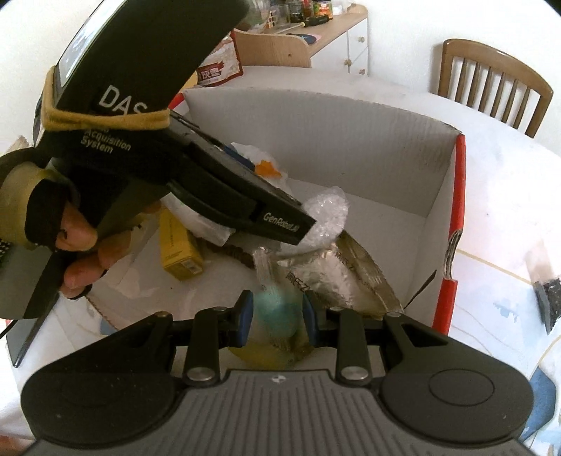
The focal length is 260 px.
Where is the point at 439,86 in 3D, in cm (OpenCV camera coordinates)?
(58.1, -52.7, 69.5)

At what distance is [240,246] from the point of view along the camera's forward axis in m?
0.246

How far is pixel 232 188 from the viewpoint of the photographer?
0.094 m

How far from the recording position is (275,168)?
0.265 meters

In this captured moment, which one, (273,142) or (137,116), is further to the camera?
(273,142)

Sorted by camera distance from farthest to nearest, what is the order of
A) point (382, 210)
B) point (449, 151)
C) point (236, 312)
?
point (382, 210) → point (449, 151) → point (236, 312)

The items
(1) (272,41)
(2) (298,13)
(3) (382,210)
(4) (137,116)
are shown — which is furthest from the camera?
(2) (298,13)

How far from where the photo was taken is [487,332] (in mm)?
163

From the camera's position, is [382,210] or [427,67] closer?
[382,210]

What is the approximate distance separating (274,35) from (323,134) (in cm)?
39.0

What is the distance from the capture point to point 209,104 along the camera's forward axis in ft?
0.809

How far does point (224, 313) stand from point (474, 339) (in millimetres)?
210

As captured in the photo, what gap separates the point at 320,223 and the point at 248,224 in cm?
8.5

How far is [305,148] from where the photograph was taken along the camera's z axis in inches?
9.53

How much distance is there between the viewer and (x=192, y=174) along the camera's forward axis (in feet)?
0.288

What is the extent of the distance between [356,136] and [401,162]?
1.77 inches

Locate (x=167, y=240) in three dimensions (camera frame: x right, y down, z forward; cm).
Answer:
(-10.3, 0.7, 23.1)

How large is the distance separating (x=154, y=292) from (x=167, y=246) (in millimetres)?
55

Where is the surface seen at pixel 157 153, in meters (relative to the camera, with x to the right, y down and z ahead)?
(-0.039, -0.026, 0.078)

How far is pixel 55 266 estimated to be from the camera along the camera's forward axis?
94 mm

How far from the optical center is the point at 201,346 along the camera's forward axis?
0.068 m

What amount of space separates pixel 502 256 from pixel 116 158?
0.311 meters

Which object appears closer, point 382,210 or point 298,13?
point 382,210
